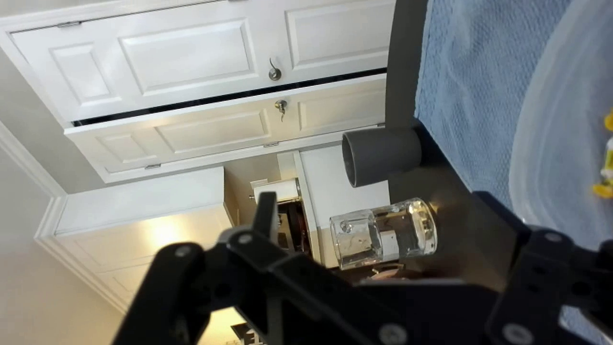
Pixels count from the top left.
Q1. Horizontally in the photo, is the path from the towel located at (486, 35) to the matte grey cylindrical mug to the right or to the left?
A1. left

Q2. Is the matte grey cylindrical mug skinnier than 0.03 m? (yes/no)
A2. no

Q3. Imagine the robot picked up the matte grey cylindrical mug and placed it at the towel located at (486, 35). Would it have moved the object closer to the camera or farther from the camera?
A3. closer

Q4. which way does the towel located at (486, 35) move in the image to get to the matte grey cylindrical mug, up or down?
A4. down

